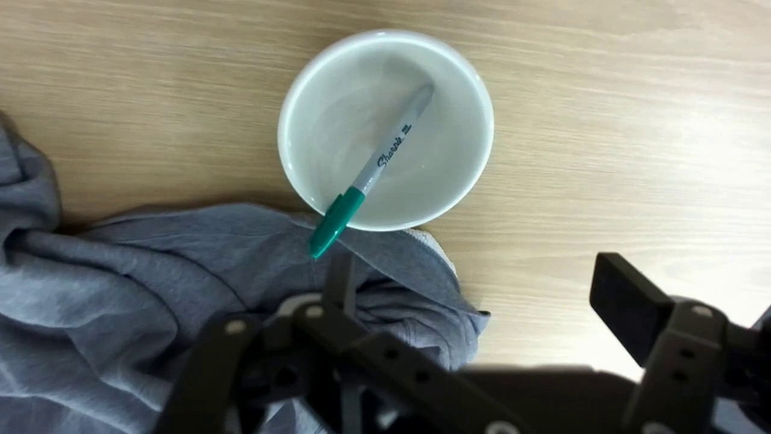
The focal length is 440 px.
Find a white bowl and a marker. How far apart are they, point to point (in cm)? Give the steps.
White bowl: pixel (458, 150), depth ≈ 29.7 cm
Marker: pixel (391, 147), depth ≈ 28.7 cm
Offset across the image ≈ 4.5 cm
Depth offset = 29.7 − 28.7 = 1.0 cm
Total distance = √(offset across the image² + depth offset²) = √(4.5² + 1.0²) = 4.6 cm
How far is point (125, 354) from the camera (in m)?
0.355
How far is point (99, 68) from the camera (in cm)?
28.0
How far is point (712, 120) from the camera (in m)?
0.357
